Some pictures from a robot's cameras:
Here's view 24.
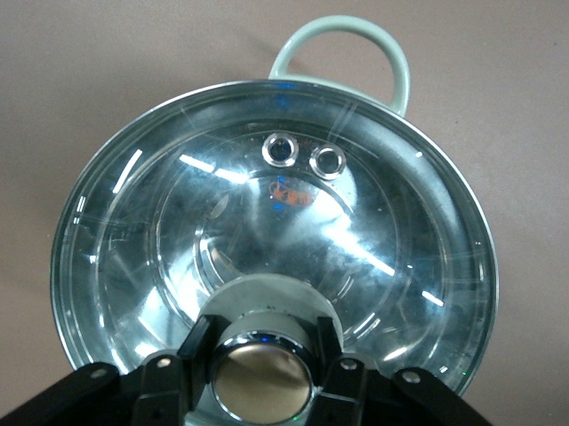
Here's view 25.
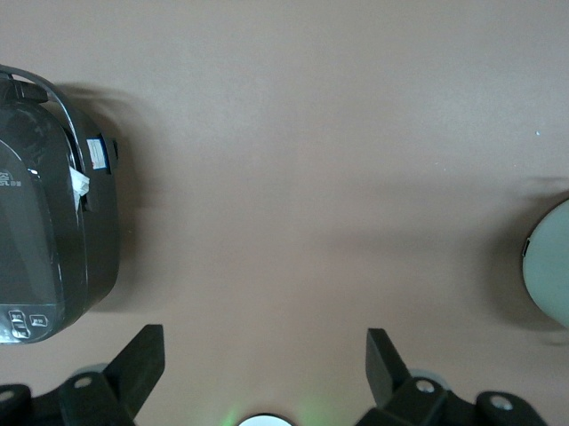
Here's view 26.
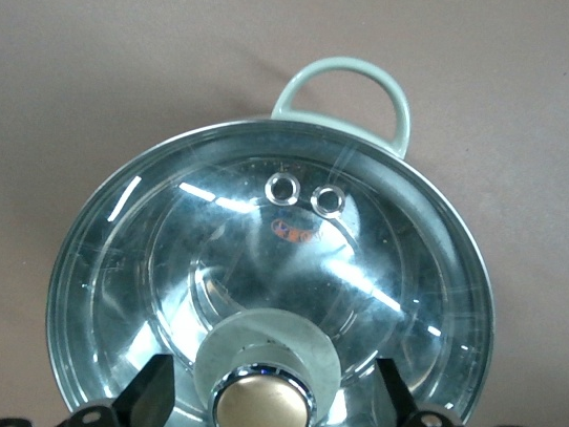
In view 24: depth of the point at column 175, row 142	0.171 m.
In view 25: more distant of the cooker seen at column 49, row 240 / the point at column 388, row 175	The point at column 388, row 175.
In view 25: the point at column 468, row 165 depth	0.586 m.
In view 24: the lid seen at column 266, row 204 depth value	0.190 m.
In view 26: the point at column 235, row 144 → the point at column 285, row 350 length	0.099 m.
